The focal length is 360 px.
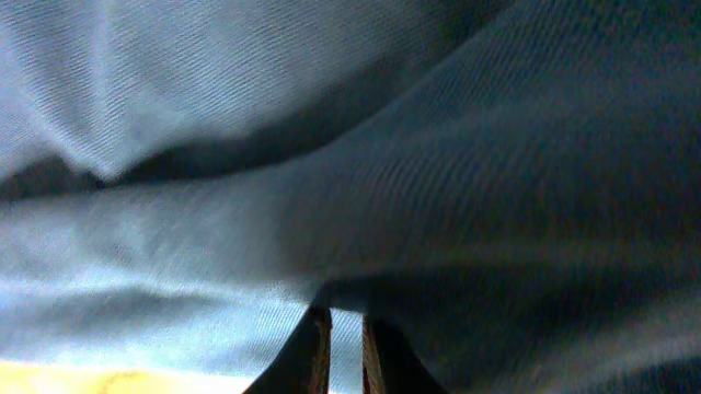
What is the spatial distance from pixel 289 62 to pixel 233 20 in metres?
0.02

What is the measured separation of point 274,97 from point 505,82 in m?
0.06

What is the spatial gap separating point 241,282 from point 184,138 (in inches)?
1.79

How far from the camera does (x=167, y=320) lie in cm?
13.9

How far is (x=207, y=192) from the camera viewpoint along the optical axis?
100 mm

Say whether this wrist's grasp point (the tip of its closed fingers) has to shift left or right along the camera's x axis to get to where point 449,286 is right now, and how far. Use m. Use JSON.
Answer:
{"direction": "right", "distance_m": 0.024}

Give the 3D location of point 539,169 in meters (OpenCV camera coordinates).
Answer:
(0.038, -0.005, 0.070)

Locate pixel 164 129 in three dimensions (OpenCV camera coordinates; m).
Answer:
(-0.054, -0.019, 0.104)

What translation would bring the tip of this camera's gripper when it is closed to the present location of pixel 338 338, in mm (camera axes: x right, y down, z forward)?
(-2, 8, 11)

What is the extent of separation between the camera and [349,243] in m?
0.08

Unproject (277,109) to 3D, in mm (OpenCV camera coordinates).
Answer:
(-18, -22, 93)

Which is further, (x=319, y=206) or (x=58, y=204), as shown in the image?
(x=58, y=204)

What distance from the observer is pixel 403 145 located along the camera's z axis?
77 millimetres

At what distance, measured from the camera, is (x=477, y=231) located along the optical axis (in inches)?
2.96

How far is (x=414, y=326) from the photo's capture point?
91 mm

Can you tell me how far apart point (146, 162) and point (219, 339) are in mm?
69

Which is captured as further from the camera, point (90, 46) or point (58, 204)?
point (58, 204)

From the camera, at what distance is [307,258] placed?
89 millimetres

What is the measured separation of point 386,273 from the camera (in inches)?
3.32

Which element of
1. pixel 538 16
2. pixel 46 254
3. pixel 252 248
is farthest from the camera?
pixel 46 254

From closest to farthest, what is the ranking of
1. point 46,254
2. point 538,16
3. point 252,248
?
point 538,16 < point 252,248 < point 46,254

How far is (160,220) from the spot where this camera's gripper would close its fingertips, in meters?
0.06

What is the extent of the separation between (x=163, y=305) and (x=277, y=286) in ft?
0.24

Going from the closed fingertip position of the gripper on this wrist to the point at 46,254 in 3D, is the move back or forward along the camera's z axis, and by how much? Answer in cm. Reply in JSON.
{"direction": "forward", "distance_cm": 2.5}

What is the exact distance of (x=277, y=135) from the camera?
9.7 centimetres

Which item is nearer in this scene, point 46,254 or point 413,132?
point 413,132
